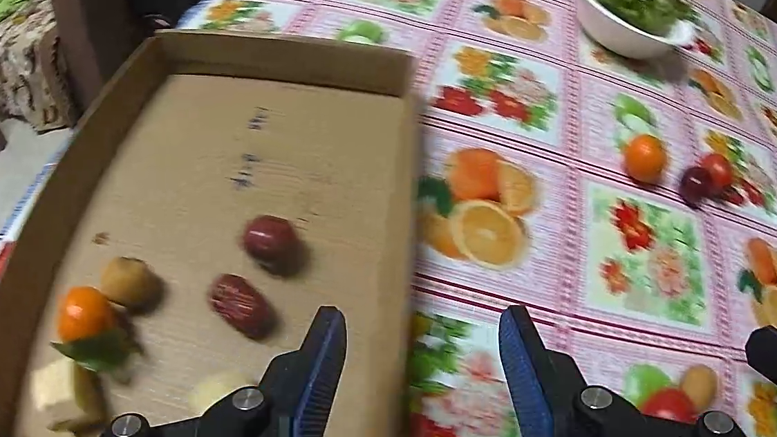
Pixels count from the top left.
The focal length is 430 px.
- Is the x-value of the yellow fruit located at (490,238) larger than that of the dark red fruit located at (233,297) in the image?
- Yes
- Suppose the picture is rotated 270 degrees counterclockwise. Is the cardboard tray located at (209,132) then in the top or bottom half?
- Top
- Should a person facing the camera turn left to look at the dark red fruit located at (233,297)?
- No
